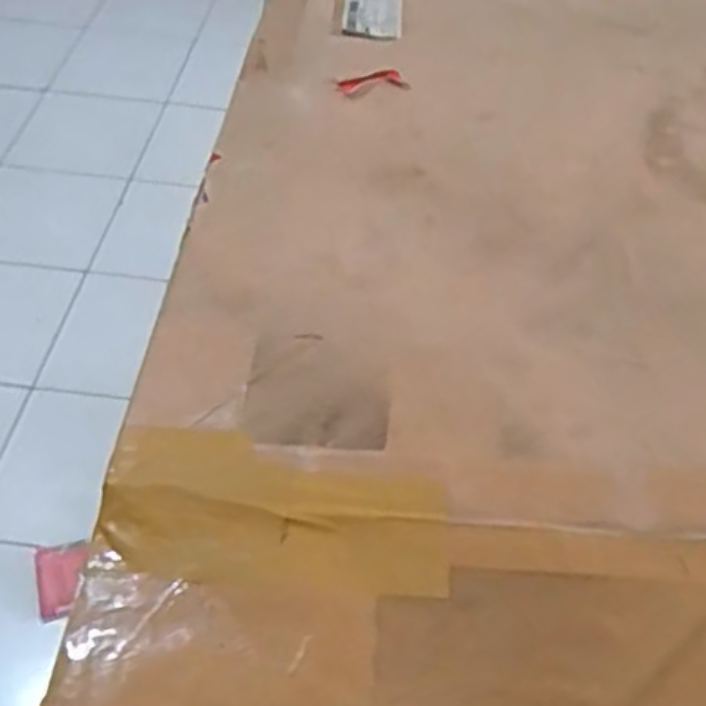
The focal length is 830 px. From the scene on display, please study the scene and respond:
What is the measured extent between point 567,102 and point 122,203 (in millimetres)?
1480

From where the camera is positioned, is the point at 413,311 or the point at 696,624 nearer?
the point at 696,624

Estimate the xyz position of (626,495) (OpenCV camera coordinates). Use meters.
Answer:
(0.107, 0.056, 0.319)

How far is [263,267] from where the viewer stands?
40.0 cm

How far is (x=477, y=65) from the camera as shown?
0.540 meters

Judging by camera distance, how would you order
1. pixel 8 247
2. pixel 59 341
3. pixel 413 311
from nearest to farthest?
pixel 413 311
pixel 59 341
pixel 8 247

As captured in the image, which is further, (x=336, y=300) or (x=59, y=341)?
(x=59, y=341)

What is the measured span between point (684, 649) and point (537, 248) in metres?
0.208

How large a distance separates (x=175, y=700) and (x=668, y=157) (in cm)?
38.1

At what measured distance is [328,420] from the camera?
0.342 m

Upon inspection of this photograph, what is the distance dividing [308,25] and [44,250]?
131.7 cm

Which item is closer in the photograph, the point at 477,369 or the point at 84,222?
the point at 477,369

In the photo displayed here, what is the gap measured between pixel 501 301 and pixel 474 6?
0.318 m

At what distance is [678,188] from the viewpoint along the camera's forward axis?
1.474ft

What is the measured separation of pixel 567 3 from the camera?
1.971ft

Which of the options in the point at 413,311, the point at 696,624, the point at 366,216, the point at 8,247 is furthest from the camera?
the point at 8,247

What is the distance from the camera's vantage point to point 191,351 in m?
0.366

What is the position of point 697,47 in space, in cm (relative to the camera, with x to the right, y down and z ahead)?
(23.2, -20.5, 56.1)

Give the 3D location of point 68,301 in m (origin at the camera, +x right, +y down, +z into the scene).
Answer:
(-0.537, -0.096, 1.584)

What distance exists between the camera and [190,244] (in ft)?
1.364

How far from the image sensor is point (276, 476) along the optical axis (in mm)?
326

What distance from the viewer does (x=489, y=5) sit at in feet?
2.002

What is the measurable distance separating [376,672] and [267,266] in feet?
0.658
